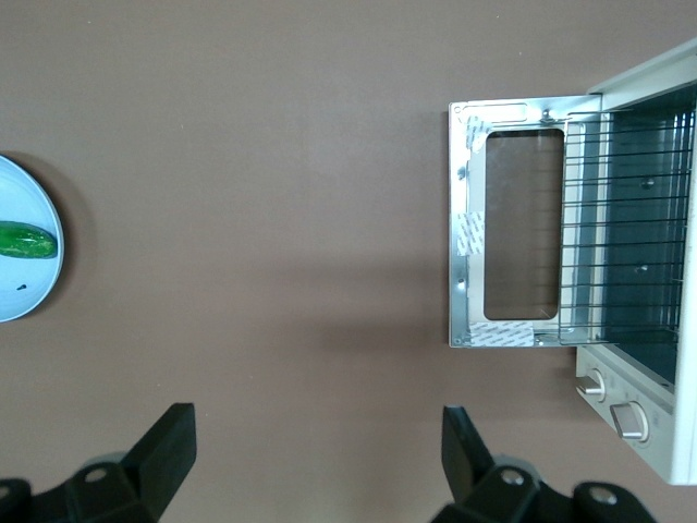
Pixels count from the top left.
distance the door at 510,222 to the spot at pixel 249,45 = 38.4 centimeters
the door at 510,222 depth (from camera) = 52.3 centimeters
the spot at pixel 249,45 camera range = 50.0 centimeters
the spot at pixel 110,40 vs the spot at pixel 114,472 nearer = The spot at pixel 114,472
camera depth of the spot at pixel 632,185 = 47.1 centimeters
